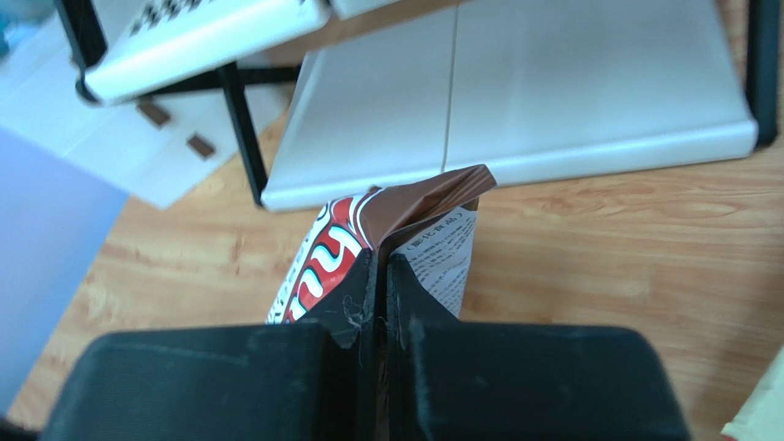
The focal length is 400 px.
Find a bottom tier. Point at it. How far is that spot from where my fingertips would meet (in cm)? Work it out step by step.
Where the fingertips would meet: pixel (384, 264), depth ≈ 14.9 cm
Bottom tier: pixel (516, 101), depth ≈ 37.4 cm
Ahead = object depth − fingertip depth = 37.4 − 14.9 = 22.5 cm
Right of the fingertips ≈ 12.4 cm
Down from the fingertips ≈ -12.9 cm
Straight-line distance = √(ahead² + right² + down²) = √(22.5² + 12.4² + (-12.9)²) = 28.7 cm
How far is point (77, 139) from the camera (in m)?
0.48
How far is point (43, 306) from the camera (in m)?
0.61
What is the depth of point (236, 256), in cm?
49.0
